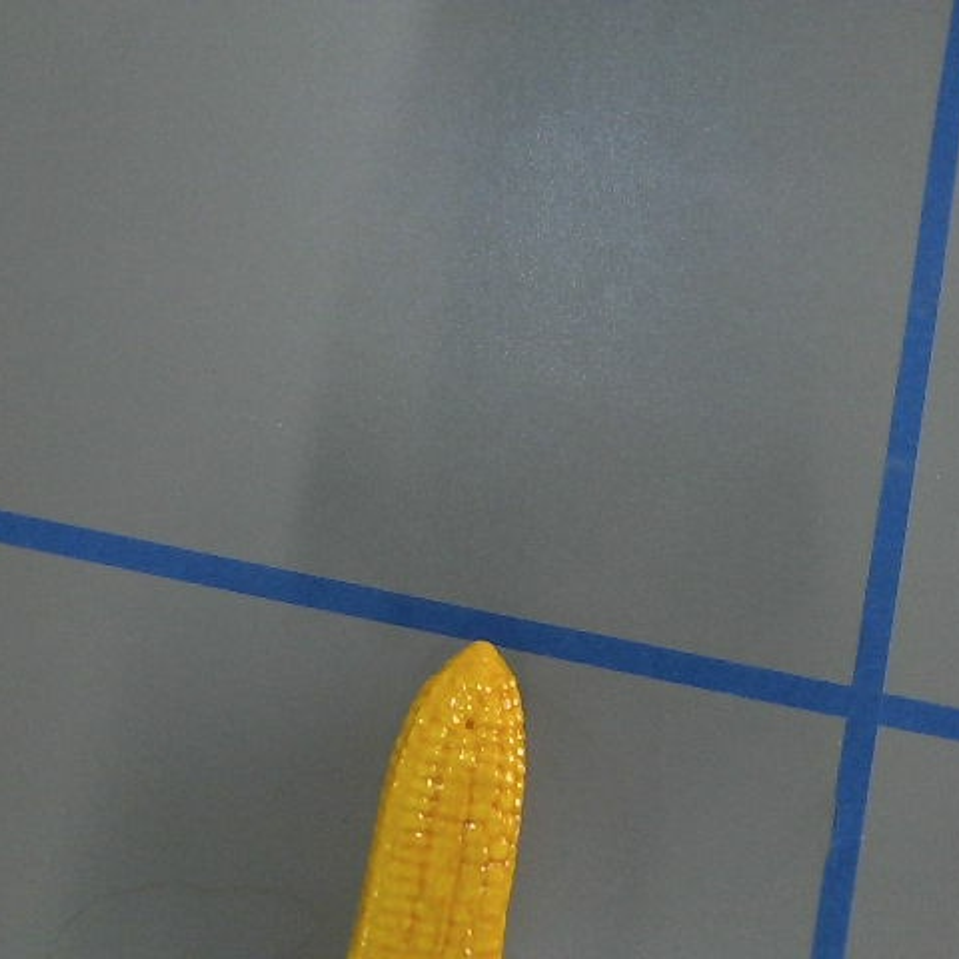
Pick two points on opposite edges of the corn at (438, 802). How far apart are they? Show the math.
True size ≈ 3.8 cm
Edge pixels: (382, 795), (520, 814)
Apparent size = √((520 − 382)² + (814 − 795)²) = 139 px
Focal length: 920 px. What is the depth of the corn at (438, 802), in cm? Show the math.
Depth = focal length × true size ÷ apparent size = 920 × 3.8 ÷ 139 = 25.2 cm
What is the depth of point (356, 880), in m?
0.28
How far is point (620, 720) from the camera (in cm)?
28.6
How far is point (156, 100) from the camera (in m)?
0.31
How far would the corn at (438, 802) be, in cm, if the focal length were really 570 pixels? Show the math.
Depth = focal length × true size ÷ apparent size = 570 × 3.8 ÷ 139 = 15.6 cm
